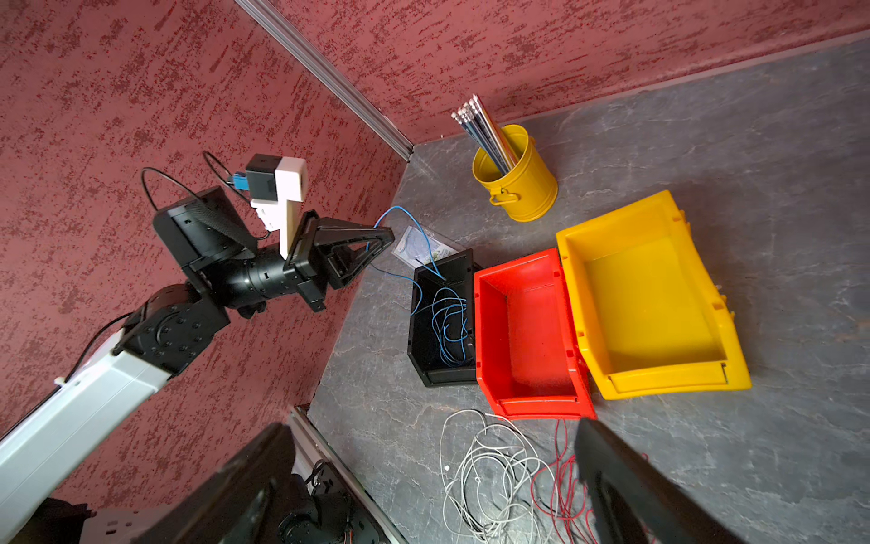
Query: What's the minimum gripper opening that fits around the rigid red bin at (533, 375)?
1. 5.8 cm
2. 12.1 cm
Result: 2.
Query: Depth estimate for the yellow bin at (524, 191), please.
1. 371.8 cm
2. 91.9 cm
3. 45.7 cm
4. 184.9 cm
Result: 3.
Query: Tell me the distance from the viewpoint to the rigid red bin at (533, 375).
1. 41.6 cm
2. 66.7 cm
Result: 1.
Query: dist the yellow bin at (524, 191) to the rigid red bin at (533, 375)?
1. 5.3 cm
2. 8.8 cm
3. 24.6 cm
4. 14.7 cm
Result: 3.
